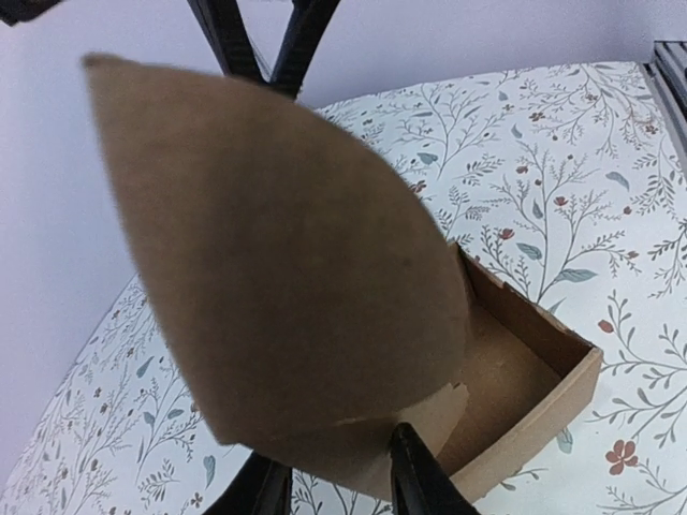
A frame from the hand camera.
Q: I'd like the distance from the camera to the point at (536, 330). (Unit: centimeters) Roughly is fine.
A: 17 cm or so.
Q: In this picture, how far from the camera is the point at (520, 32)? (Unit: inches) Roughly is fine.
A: 17 in, roughly.
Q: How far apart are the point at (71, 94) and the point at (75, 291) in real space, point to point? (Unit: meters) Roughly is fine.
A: Around 0.31 m.
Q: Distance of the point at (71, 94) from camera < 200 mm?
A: no
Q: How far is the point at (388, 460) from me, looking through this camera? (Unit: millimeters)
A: About 102 mm.
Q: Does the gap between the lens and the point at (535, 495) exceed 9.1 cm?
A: yes
